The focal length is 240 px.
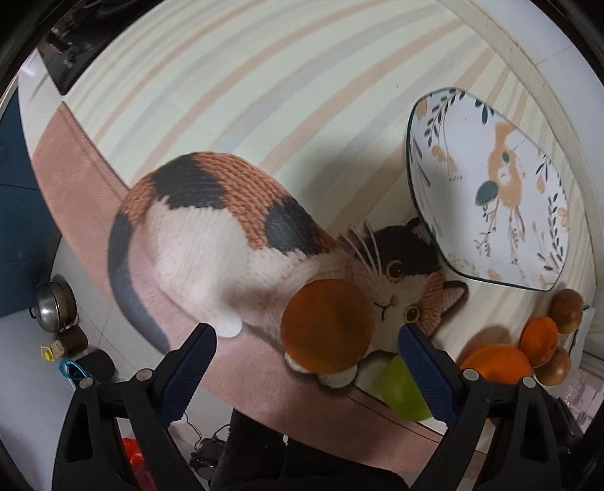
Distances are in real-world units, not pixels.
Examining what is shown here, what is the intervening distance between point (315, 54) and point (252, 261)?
0.164m

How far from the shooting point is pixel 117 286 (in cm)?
13.7

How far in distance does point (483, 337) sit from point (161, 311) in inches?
10.56

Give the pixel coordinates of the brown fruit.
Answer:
(328, 323)

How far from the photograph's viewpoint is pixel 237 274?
0.142 m

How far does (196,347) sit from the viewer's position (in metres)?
0.084

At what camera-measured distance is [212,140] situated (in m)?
0.138

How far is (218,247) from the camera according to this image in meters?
0.141

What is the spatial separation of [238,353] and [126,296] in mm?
95

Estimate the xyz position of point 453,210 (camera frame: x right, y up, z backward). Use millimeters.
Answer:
(107, 26, -141)

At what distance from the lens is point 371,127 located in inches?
5.67

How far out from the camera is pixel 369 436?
153 mm

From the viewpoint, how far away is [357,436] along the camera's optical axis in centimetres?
15.3

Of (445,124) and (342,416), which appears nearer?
(445,124)

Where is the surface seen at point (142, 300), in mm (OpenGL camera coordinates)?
(-115, -38, -138)

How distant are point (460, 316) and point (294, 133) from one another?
0.186m
